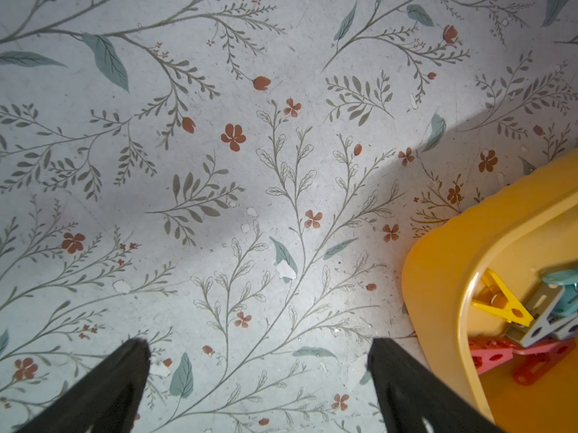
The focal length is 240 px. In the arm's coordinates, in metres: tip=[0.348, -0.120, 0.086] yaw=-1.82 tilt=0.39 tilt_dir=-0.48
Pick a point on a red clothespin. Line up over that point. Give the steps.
Red clothespin: at (490, 350)
Where the gripper would land: (259, 278)
Offset right in the image ≈ 0.170 m
Offset up in the image ≈ -0.054 m
Image right, in the arm's axes = (cos(yaw), sin(yaw)) = (cos(-1.82), sin(-1.82)) = (-0.247, -0.969)
Image up, in the arm's axes = (-sin(yaw), cos(yaw)) = (0.969, -0.247)
Move = offset right × image right + offset up × image up = 0.170 × (-0.247, -0.969) + (-0.054) × (0.969, -0.247) = (-0.094, -0.151) m
New position = tip + move = (0.348, -0.120) + (-0.094, -0.151) = (0.254, -0.271) m
Distance to move = √((-0.094)² + (-0.151)²) = 0.178 m
Lined up already (within 0.02 m)? 0.178 ≥ 0.02, so no
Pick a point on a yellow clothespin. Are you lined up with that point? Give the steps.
Yellow clothespin: at (495, 300)
Where the gripper would land: (259, 278)
Offset right in the image ≈ 0.176 m
Offset up in the image ≈ -0.018 m
Image right, in the arm's axes = (cos(yaw), sin(yaw)) = (cos(-1.82), sin(-1.82)) = (-0.247, -0.969)
Image up, in the arm's axes = (-sin(yaw), cos(yaw)) = (0.969, -0.247)
Move = offset right × image right + offset up × image up = 0.176 × (-0.247, -0.969) + (-0.018) × (0.969, -0.247) = (-0.061, -0.166) m
New position = tip + move = (0.348, -0.120) + (-0.061, -0.166) = (0.287, -0.286) m
Distance to move = √((-0.061)² + (-0.166)²) = 0.177 m
Lined up (within 0.02 m)? 0.177 ≥ 0.02, so no
